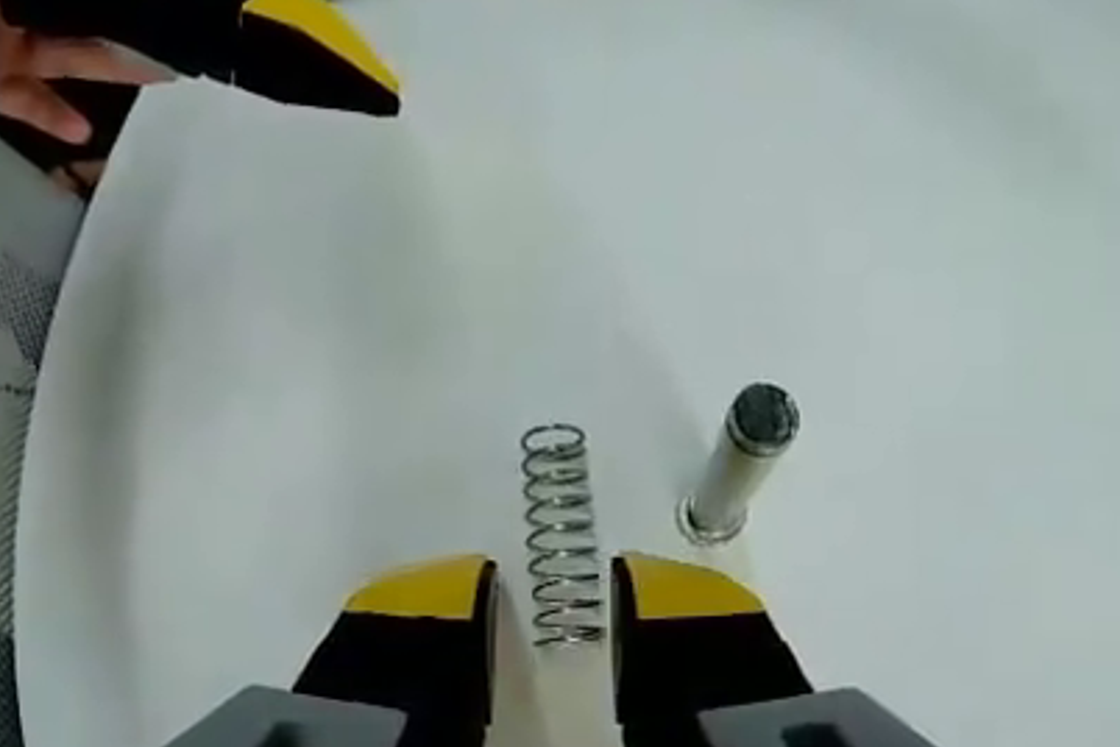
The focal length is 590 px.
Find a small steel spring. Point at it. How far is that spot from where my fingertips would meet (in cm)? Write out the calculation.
Where the fingertips would meet: at (548, 576), depth ≈ 12.5 cm
Small steel spring: at (564, 525), depth ≈ 13.1 cm
Forward = object depth − fingertip depth = 13.1 − 12.5 = 0.6 cm
Right of the fingertips ≈ 0.4 cm
Down from the fingertips ≈ -1.1 cm
Straight-line distance = √(forward² + right² + down²) = √(0.6² + 0.4² + (-1.1)²) = 1.3 cm
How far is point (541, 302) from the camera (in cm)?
17.1
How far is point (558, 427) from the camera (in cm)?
14.7
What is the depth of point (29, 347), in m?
0.19
